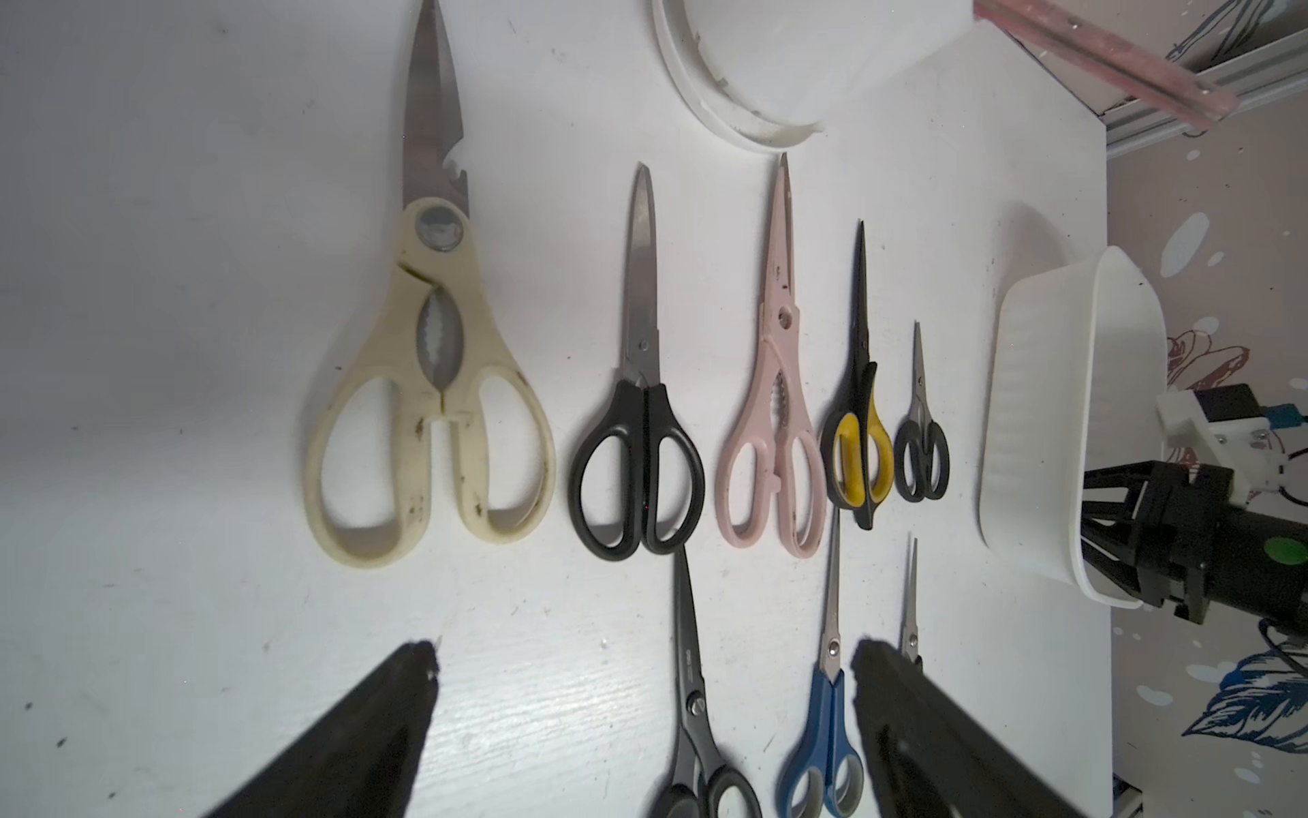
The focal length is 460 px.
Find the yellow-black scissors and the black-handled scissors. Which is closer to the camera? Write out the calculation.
Yellow-black scissors: pixel (855, 489), depth ≈ 27.4 cm
Black-handled scissors: pixel (920, 438), depth ≈ 31.5 cm
Depths: 27.4 < 31.5
Answer: yellow-black scissors
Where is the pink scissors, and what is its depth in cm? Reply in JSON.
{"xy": [779, 316], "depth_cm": 25.7}
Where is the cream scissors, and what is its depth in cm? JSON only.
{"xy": [438, 257], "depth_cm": 16.5}
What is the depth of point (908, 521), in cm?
31.8
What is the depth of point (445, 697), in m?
0.172
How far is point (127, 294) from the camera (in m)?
0.134
